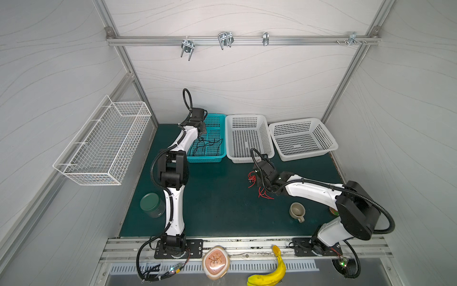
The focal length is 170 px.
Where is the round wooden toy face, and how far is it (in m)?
(216, 257), 0.708 m
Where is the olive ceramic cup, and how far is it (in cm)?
(297, 210), 85.5 cm
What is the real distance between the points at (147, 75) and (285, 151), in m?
0.911
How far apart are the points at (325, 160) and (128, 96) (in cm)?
118.2
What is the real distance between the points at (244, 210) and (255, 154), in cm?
30.6
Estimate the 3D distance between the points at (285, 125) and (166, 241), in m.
0.825
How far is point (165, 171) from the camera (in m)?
0.598
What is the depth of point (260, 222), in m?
0.829
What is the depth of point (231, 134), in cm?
118.1
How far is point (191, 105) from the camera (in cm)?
84.4
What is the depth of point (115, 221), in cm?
82.3
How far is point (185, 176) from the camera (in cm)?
61.6
